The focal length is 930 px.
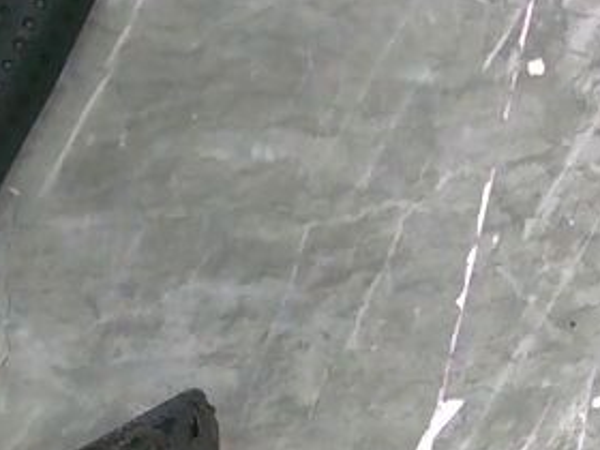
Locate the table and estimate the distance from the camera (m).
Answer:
[483, 108], 0.306 m

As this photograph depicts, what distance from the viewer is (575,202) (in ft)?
1.093

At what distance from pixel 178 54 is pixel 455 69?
0.297 feet

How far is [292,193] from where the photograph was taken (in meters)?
0.282

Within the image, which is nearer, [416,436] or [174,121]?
[174,121]

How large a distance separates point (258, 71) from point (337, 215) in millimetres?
50

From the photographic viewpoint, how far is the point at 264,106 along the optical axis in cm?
27.2

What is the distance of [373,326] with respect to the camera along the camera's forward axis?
0.305 metres

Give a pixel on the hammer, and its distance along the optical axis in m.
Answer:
[1,54], 0.226 m

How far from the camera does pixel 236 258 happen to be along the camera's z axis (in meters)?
0.277

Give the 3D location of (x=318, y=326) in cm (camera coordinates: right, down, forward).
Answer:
(0.7, 3.2, 29.5)

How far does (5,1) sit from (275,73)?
7.4 centimetres

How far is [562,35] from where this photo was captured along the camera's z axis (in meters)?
0.315

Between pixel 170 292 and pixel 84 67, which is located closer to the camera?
pixel 84 67

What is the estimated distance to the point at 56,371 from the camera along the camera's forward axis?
0.260 meters

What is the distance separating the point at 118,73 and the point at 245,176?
4.4 centimetres

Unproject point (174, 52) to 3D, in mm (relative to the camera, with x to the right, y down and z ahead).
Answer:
(-31, -45, 258)

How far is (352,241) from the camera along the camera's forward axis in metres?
0.294

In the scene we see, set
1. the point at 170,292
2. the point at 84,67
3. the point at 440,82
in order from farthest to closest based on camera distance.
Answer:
the point at 440,82, the point at 170,292, the point at 84,67
